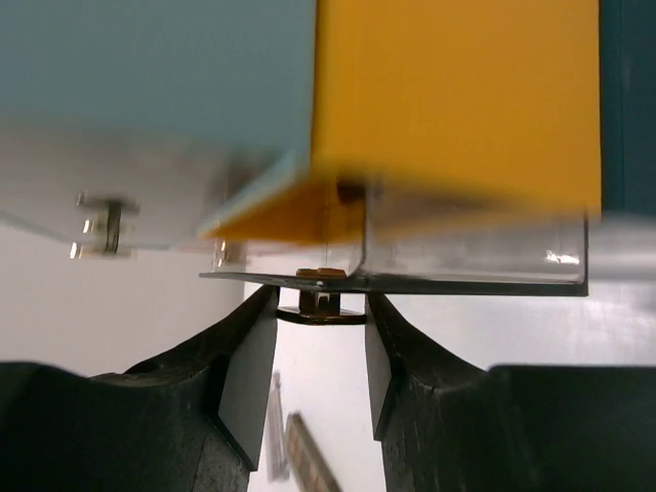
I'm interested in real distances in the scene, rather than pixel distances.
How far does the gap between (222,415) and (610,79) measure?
101mm

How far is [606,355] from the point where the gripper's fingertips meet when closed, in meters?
0.13

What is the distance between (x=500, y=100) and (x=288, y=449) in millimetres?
498

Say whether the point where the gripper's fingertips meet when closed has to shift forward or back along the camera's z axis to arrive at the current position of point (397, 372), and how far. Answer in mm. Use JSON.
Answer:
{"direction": "back", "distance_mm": 77}

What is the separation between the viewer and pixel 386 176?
0.06 metres

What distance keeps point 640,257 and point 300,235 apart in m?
0.15

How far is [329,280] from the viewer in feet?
0.40

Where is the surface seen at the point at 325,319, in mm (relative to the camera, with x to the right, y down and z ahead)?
(-4, 24, 128)

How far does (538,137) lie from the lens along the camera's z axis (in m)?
0.07

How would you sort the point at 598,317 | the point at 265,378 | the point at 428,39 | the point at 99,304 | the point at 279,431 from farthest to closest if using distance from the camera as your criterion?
the point at 99,304
the point at 279,431
the point at 598,317
the point at 265,378
the point at 428,39

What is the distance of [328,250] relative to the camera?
0.22 meters

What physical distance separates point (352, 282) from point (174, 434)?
0.07 meters

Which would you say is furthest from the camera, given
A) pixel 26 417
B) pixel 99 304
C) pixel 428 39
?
pixel 99 304

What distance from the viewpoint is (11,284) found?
0.66 meters

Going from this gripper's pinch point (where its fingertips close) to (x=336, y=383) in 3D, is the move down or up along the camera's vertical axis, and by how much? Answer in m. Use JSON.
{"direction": "down", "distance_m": 0.118}

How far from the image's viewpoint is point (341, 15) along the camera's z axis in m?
0.06

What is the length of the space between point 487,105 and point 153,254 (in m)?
0.79

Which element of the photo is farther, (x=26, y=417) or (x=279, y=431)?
(x=279, y=431)

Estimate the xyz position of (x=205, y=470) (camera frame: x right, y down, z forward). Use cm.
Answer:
(-2.3, 4.1, 7.1)

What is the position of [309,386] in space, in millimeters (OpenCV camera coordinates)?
(-31, 162, 452)

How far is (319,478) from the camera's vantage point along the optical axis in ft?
1.29

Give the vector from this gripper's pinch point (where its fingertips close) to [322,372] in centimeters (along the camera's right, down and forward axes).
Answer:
(-1.0, 11.7, 27.4)

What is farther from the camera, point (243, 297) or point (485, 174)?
point (243, 297)

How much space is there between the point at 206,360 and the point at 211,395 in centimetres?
1.1

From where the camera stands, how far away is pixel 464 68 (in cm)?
6.7

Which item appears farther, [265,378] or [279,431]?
[279,431]

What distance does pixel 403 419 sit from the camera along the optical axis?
0.06 metres
